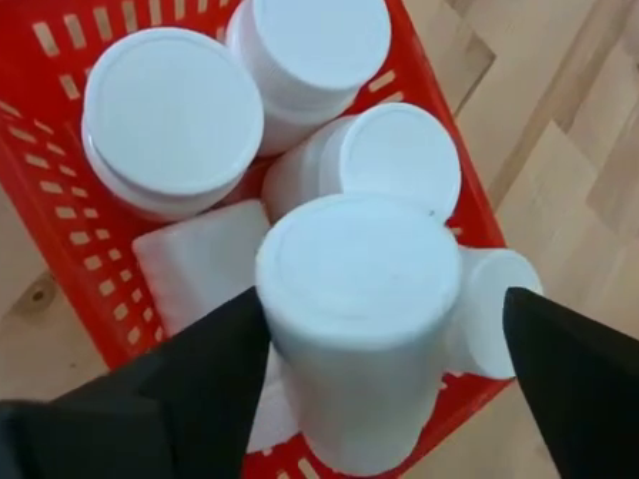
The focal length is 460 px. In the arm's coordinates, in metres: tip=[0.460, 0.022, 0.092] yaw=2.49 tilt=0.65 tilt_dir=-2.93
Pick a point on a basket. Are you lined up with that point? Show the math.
Basket: at (19, 30)
Spot straight below the gripper: (390, 307)
Gap right in the image ≈ -0.083 m
Gap up in the image ≈ 0.065 m
Image right, in the arm's axes = (cos(yaw), sin(yaw)) = (cos(2.49), sin(2.49)) = (-0.795, 0.606)
Image up, in the arm's axes = (-sin(yaw), cos(yaw)) = (-0.606, -0.795)
Move = gap right × image right + gap up × image up = -0.083 × (-0.795, 0.606) + 0.065 × (-0.606, -0.795) = (0.027, -0.102) m
New position = tip + move = (0.460, 0.022) + (0.027, -0.102) = (0.487, -0.080) m
Distance to move = √(0.027² + (-0.102)²) = 0.106 m
Lined up (within 0.02 m)? 0.106 ≥ 0.02, so no
